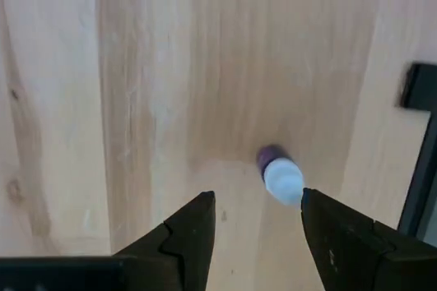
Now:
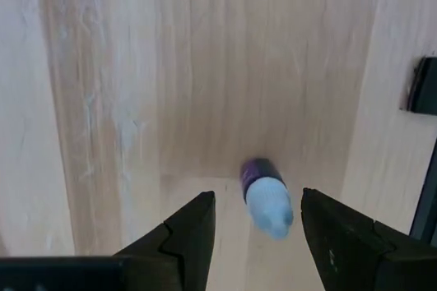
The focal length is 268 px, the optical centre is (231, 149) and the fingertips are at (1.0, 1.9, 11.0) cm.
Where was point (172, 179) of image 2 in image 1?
[197, 161]
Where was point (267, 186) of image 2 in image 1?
[283, 165]
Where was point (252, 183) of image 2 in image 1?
[268, 164]
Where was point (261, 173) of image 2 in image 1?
[276, 156]
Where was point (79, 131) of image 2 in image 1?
[120, 117]
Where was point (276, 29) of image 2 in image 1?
[291, 37]
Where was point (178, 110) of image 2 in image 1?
[206, 103]
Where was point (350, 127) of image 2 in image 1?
[352, 121]
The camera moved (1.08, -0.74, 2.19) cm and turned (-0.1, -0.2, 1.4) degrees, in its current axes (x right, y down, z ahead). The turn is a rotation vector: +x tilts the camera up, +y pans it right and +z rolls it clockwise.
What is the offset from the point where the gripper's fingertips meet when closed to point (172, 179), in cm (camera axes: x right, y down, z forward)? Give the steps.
Match in image 1: (197, 161)
Lens distortion: small
With the camera's turn undone = (197, 161) rotated by (0.1, 0.2, -1.4) degrees = (198, 161)
Parallax in x = 198 - 172 = 26 px
Pixels from centre = 198 - 231 = -33 px
Depth = (focal length · move right - pixels from centre · move ahead) / parallax = (268 · 1.08 - (-33) · 2.19) / 26 = (289.44 - (-72.27)) / 26 = 361.71 / 26 = 13.9 cm
Right of the camera = (x - centre x) · depth / focal length = (172 - 231) · 13.9 / 268 = -3.1 cm
Down from the camera = (y - centre y) · depth / focal length = (179 - 149) · 13.9 / 268 = 1.6 cm
From the fingertips = (right, down, depth) - fingertips = (-3.1, 1.6, 13.9) - (1.0, 1.9, 11.0) = (-4.1, -0.3, 2.9) cm
Would closing now pinch that exact spot? no
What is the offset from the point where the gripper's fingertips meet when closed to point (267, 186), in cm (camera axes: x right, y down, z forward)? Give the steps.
Match in image 1: (283, 165)
Lens distortion: small
With the camera's turn undone = (283, 165) rotated by (0.1, 0.2, -1.4) degrees = (284, 163)
Parallax in y = 163 - 186 = -23 px
Pixels from centre = 163 - 149 = 14 px
Depth = (focal length · move down - pixels from centre · move ahead) / parallax = (268 · (-0.74) - 14 · 2.19) / (-23) = (-198.32 - 30.66) / (-23) = -228.98 / (-23) = 10.0 cm
Right of the camera = (x - centre x) · depth / focal length = (267 - 231) · 10.0 / 268 = 1.3 cm
Down from the camera = (y - centre y) · depth / focal length = (186 - 149) · 10.0 / 268 = 1.4 cm
From the fingertips = (right, down, depth) - fingertips = (1.3, 1.4, 10.0) - (1.0, 1.9, 11.0) = (0.3, -0.5, -1.0) cm
Would closing now pinch that exact spot? yes
